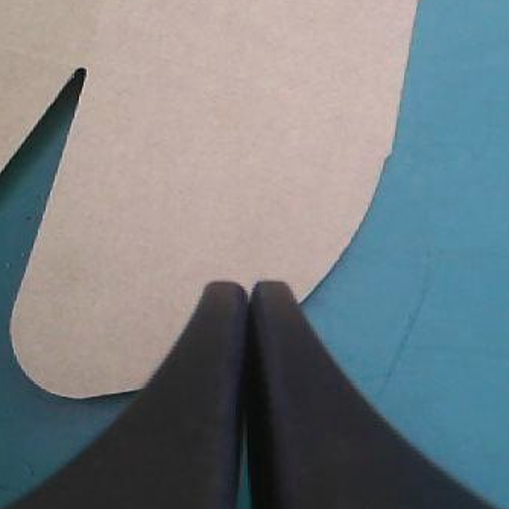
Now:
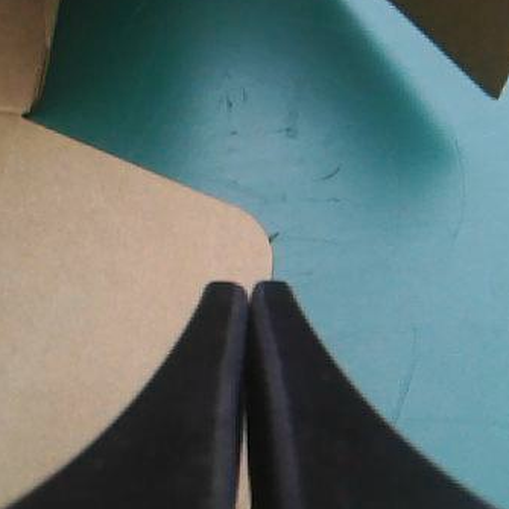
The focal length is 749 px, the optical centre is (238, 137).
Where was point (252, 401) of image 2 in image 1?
on the gripper
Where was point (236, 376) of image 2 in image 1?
on the gripper
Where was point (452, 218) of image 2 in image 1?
[477, 138]
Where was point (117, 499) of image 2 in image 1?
on the gripper
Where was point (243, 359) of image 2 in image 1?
on the gripper
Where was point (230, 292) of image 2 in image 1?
on the gripper
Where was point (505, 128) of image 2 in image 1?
out of view
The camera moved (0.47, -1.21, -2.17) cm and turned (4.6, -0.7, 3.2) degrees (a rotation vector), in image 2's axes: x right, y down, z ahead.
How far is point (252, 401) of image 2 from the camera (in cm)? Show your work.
Match in image 1: it moves with the camera, so can't triangulate
Estimated depth ≈ 9.7 cm
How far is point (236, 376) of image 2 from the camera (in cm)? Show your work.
Match in image 1: it moves with the camera, so can't triangulate
Estimated depth ≈ 9.0 cm
